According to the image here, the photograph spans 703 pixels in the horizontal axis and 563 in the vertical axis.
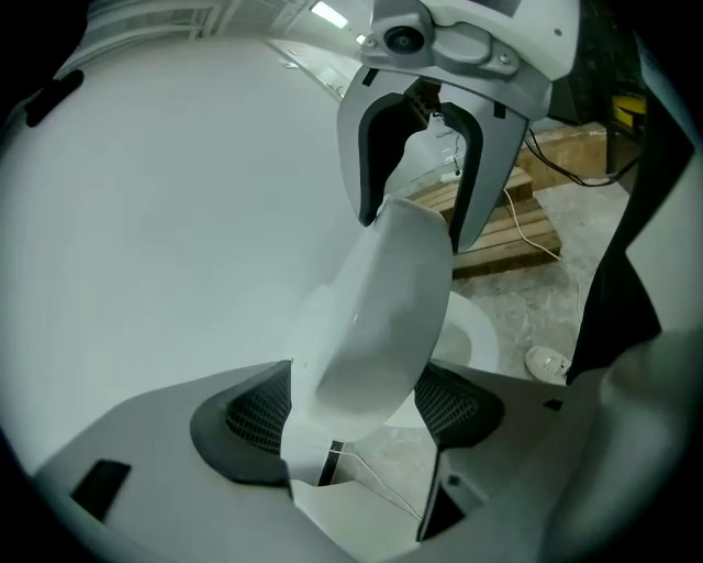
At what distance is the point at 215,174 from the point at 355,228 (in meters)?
0.796

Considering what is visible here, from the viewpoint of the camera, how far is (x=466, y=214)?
3.41 inches

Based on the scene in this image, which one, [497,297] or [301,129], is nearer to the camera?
[497,297]

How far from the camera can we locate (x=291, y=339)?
624 mm

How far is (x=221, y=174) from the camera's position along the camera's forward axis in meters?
0.503

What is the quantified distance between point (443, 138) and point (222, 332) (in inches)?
80.91

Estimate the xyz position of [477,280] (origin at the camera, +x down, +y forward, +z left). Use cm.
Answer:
(0.1, 71.2, -62.2)

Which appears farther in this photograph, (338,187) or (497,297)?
(338,187)

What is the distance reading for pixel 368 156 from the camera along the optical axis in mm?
100

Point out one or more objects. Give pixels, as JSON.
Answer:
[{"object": "bowl", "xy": [472, 337]}]

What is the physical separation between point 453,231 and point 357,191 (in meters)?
0.074

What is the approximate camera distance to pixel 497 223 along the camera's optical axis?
665 millimetres

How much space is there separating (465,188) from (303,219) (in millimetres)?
790

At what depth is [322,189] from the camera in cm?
88.7

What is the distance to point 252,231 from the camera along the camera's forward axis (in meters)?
0.588

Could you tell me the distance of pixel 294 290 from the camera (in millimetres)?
685

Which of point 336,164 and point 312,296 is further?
point 336,164

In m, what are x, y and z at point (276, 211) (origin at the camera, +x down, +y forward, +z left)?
(-0.308, 0.670, 0.337)
